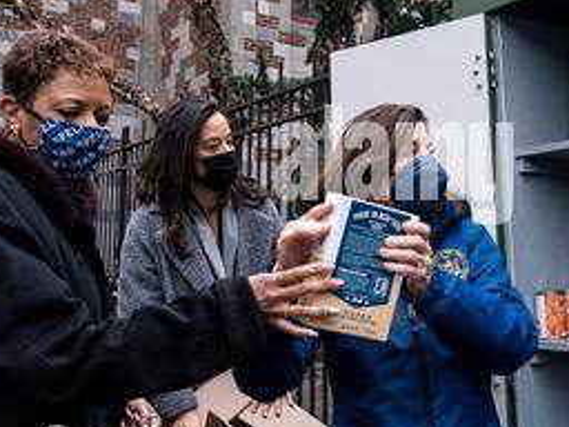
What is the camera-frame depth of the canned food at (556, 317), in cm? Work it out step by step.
Edges: (554, 290), (556, 338)
Real size parallel to the image plane: about 19.7 cm
Size in the image = sqrt((556 - 554)^2 + (338 - 290)^2) = 48 px
Focal length: about 730 px
Depth = focal length * real size / size in the image = 730 * 19.7 / 48 = 299.6 cm
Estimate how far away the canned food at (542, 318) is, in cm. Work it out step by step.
Edges: (539, 292), (543, 339)
Real size parallel to the image plane: about 19.0 cm
Size in the image = sqrt((543 - 539)^2 + (339 - 292)^2) = 47 px
Depth = focal length * real size / size in the image = 730 * 19.0 / 47 = 295.1 cm
